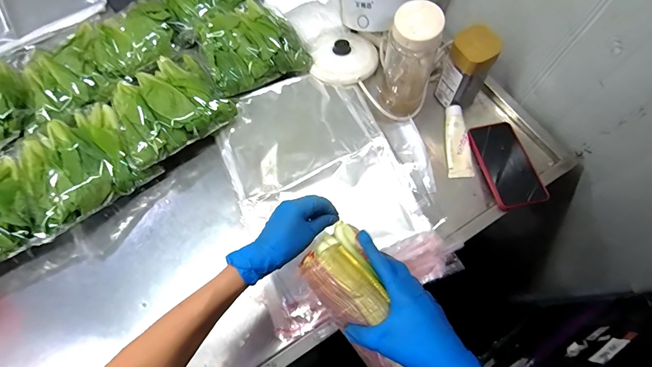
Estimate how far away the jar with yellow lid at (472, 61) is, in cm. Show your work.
Opposite edges: (487, 27), (443, 106)
Real size: about 15.7 cm
Apparent size = sqrt((487 - 443)^2 + (106 - 27)^2) = 90 px
Focal length: about 350 px
Depth = focal length * real size / apparent size = 350 * 15.7 / 90 = 61.1 cm
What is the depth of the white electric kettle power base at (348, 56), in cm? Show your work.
Opposite edges: (311, 56), (378, 57)
Real size: about 13.2 cm
Apparent size = sqrt((378 - 311)^2 + (57 - 56)^2) = 67 px
Depth = focal length * real size / apparent size = 350 * 13.2 / 67 = 69.0 cm
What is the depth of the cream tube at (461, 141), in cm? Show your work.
Opposite edges: (454, 104), (461, 177)
Real size: about 13.3 cm
Apparent size = sqrt((461 - 454)^2 + (177 - 104)^2) = 73 px
Depth = focal length * real size / apparent size = 350 * 13.3 / 73 = 63.8 cm
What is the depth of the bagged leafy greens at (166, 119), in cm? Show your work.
Opposite edges: (129, 159), (231, 101)
Real size: about 21.2 cm
Apparent size = sqrt((231 - 129)^2 + (159 - 101)^2) = 117 px
Depth = focal length * real size / apparent size = 350 * 21.2 / 117 = 63.4 cm
